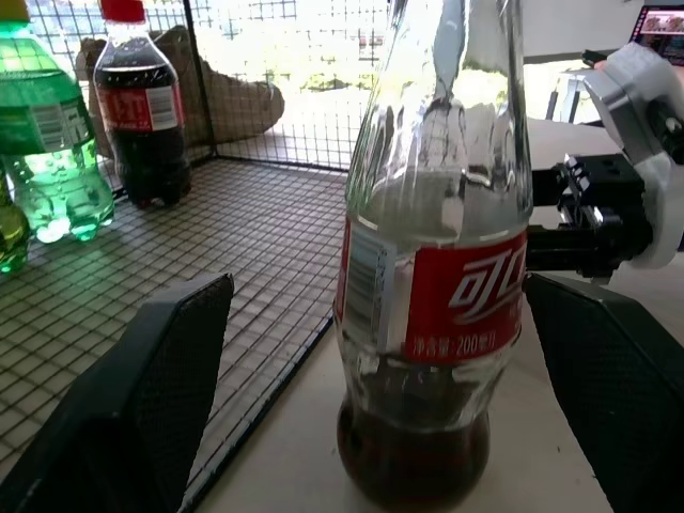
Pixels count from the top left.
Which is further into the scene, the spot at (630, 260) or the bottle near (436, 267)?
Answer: spot at (630, 260)
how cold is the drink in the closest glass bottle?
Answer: I can't tell its temperature from a photo.
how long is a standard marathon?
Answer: About 42.2 km
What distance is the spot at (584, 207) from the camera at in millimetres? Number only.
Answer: 208
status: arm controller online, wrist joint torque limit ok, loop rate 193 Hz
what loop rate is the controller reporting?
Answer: 193 Hz
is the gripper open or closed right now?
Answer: Open
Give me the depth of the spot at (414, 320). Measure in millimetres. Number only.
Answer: 109
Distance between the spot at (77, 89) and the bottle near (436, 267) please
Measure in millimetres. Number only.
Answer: 296
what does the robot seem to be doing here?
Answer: It looks like it's lining up to grasp the glass bottle between its jaws.
